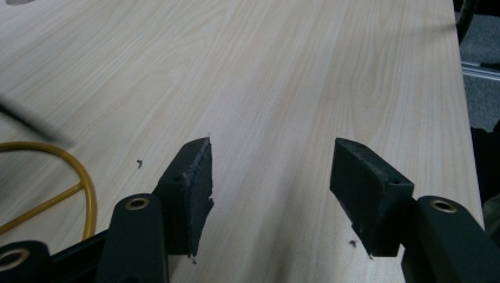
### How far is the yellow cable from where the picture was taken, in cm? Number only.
16.8

